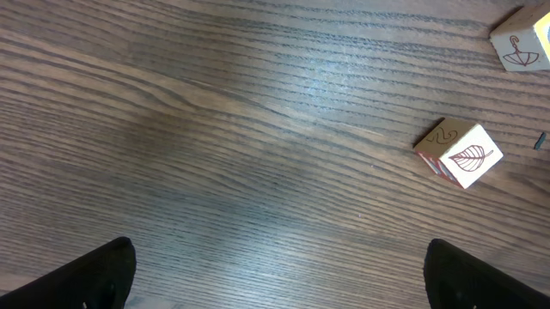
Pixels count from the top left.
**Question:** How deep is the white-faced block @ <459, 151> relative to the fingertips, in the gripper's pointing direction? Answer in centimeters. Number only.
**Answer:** 7.8

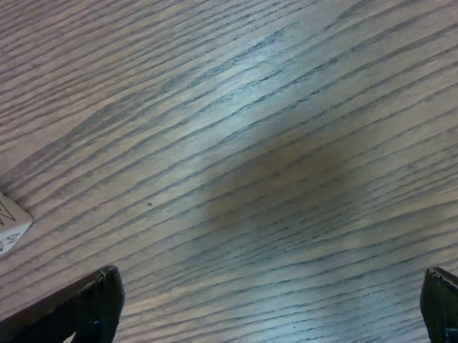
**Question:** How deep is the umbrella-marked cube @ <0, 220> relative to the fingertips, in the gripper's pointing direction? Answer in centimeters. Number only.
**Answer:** 7.7

